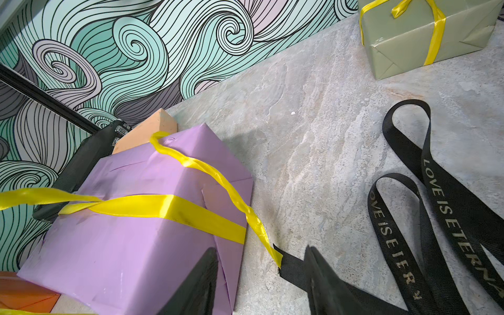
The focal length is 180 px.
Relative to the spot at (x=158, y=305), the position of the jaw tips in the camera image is higher.
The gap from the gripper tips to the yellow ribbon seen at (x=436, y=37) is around 34 centimetres.
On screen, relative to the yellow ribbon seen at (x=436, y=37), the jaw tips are lower.
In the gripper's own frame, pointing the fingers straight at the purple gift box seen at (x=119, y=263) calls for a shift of 11 centimetres left and 5 centimetres down.
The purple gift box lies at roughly 14 centimetres from the camera.
